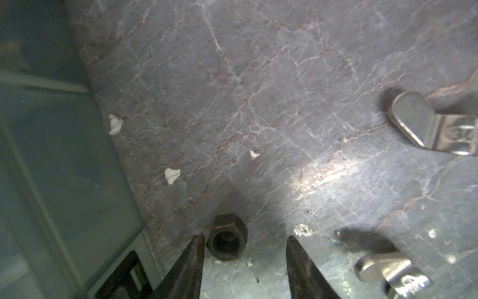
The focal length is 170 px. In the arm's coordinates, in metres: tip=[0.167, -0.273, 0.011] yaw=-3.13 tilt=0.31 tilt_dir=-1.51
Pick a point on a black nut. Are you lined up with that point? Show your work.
Black nut: at (228, 235)
Going straight down, the gripper lands at: (243, 244)
Error right in the picture ≈ -0.008 m
Error up in the picture ≈ 0.003 m
Picture right, in the arm's axes = (cos(yaw), sin(yaw)) = (cos(-3.13), sin(-3.13)) = (-1.000, -0.012)
Picture up, in the arm's axes = (-sin(yaw), cos(yaw)) = (0.012, -1.000)
Move = error right × picture right + error up × picture up = -0.008 × (-1.000, -0.012) + 0.003 × (0.012, -1.000) = (0.008, -0.003) m
Target = tip + move = (0.167, -0.273) + (0.008, -0.003) = (0.175, -0.276) m
Length of the move = √(0.008² + (-0.003)²) = 0.009 m
Lined up (within 0.02 m)? 0.009 < 0.02, so yes
